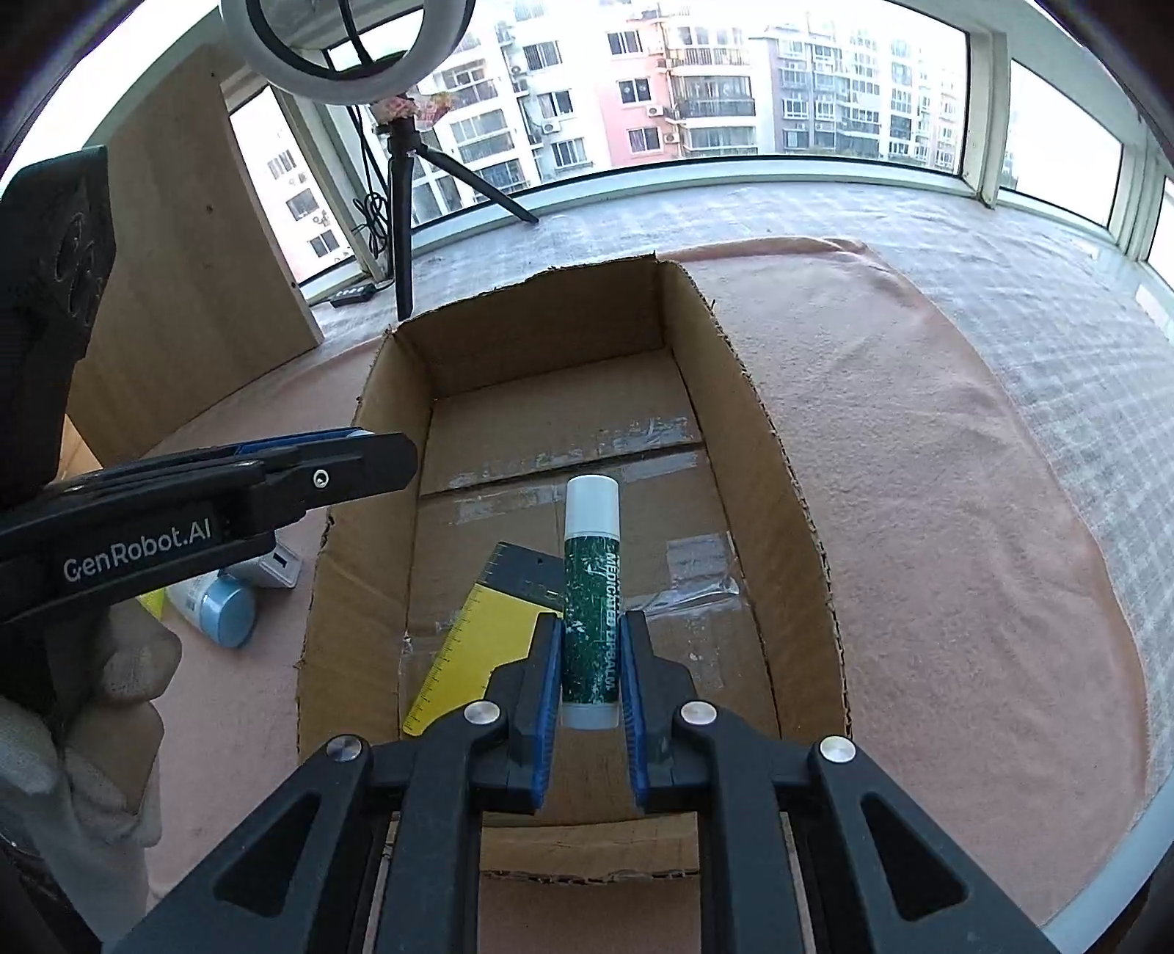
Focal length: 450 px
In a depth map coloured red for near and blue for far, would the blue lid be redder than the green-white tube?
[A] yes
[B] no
[B] no
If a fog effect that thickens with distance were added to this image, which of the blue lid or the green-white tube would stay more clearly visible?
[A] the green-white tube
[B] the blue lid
[A] the green-white tube
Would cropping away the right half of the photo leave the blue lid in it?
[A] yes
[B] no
[A] yes
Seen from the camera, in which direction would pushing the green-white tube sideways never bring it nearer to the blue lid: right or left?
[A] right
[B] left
[A] right
